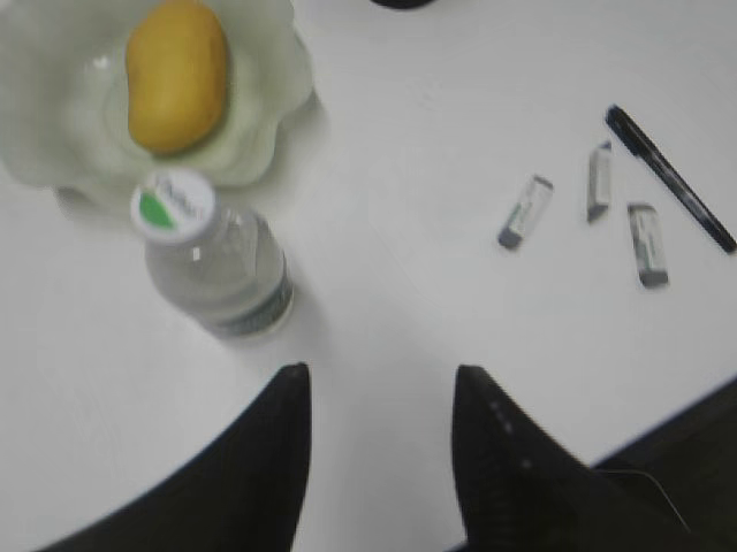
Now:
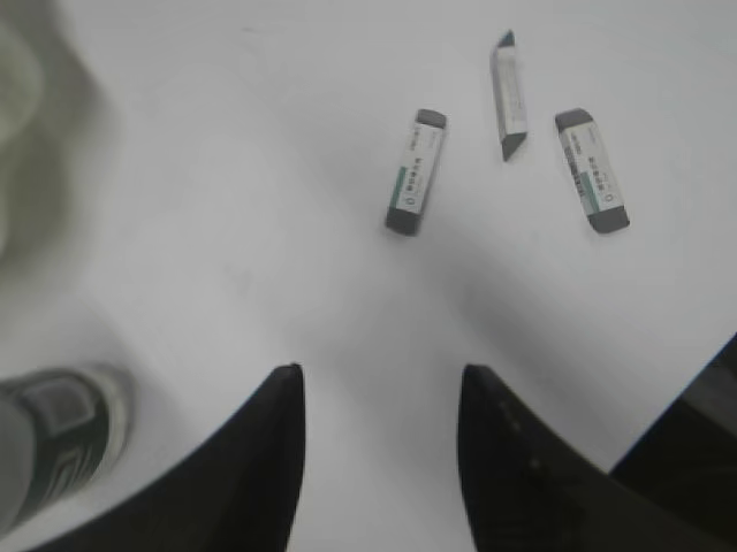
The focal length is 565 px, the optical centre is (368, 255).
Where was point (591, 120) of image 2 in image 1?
[654, 211]
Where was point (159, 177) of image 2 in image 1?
[351, 167]
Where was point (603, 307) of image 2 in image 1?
[641, 336]
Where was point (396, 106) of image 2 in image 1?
[521, 168]
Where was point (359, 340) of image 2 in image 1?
[462, 310]
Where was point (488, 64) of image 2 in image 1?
[588, 159]
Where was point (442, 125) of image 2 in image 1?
[550, 188]
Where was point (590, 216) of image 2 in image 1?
[640, 271]
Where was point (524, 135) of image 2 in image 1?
[605, 208]
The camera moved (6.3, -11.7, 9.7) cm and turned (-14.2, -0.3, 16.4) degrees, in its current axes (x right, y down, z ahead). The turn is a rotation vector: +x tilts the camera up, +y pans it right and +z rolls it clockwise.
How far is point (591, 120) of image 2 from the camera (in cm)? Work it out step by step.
In image 1: (654, 211)
Lens distortion: small
Without the rotation = (654, 211) rotated by (14.2, 0.3, -16.4) degrees = (631, -22)
Parallax in y = -22 - 120 = -142 px
Pixels from centre = -22 - 255 = -277 px
Depth = (focal length * move down - pixels from centre * move ahead) / parallax = (565 * (-11.7) - (-277) * 9.7) / (-142) = (-6610.5 - (-2686.9)) / (-142) = -3923.6 / (-142) = 27.6 cm
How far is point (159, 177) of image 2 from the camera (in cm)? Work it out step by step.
In image 1: (351, 167)
Lens distortion: small
Without the rotation = (351, 167) rotated by (14.2, 0.3, -16.4) degrees = (306, 26)
Parallax in y = 26 - 177 = -151 px
Pixels from centre = 26 - 255 = -229 px
Depth = (focal length * move down - pixels from centre * move ahead) / parallax = (565 * (-11.7) - (-229) * 9.7) / (-151) = (-6610.5 - (-2221.3)) / (-151) = -4389.2 / (-151) = 29.1 cm
